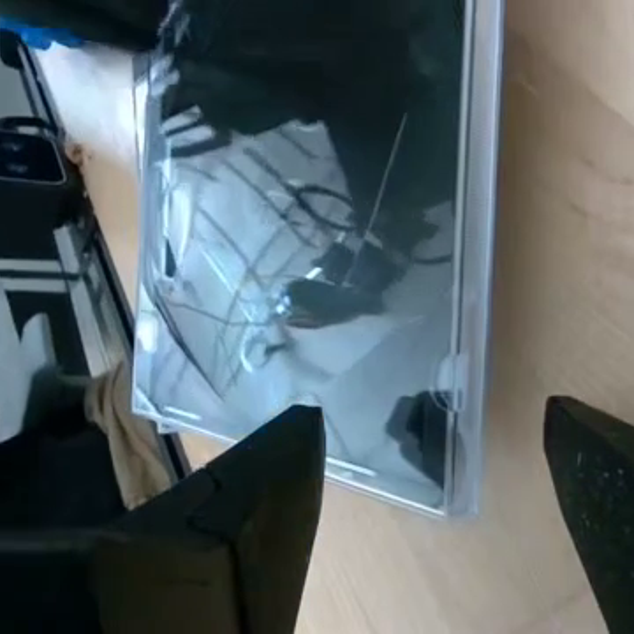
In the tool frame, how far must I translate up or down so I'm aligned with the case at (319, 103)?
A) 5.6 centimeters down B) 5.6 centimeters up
B)
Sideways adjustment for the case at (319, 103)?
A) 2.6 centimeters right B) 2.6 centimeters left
B)
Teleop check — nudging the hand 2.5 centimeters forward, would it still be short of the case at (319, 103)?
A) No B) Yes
B)
